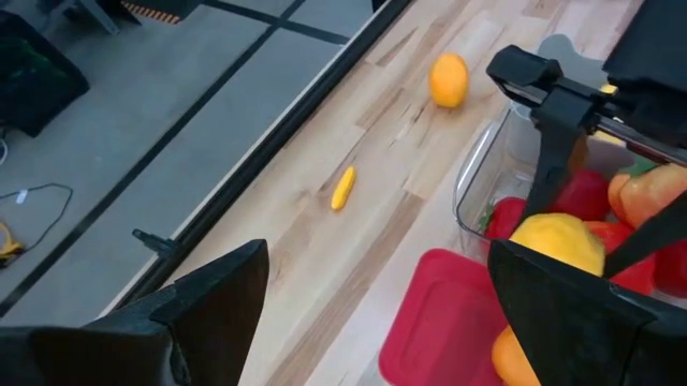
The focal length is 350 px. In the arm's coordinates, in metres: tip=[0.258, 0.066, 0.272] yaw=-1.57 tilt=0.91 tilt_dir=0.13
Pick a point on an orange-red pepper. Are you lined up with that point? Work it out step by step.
Orange-red pepper: at (649, 193)
Where the gripper would land, going straight down: (406, 359)
Offset right in the picture: about 0.201 m
Offset up in the picture: about 0.101 m
Picture right, in the arm's axes = (cos(yaw), sin(yaw)) = (cos(-1.57), sin(-1.57)) = (0.001, -1.000)
Picture up, in the arm's axes = (-sin(yaw), cos(yaw)) = (1.000, 0.001)
Move = offset right * picture right + offset up * picture up = 0.201 * (0.001, -1.000) + 0.101 * (1.000, 0.001) = (0.101, -0.201) m
Goal = tip + move = (0.258, 0.066) + (0.101, -0.201) = (0.359, -0.135) m
Length of the move = sqrt(0.101^2 + (-0.201)^2) = 0.225 m
Lined up (within 0.02 m)? 0.225 >= 0.02, so no
